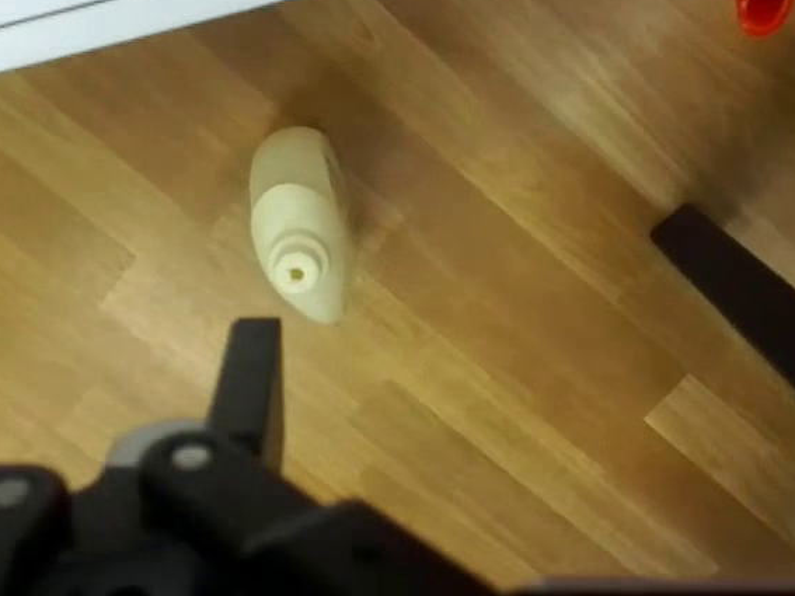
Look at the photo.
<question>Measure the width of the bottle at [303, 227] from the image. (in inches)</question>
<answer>Something like 1.2 in.</answer>
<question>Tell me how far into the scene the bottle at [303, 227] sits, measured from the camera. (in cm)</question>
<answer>The depth is 30.5 cm.</answer>
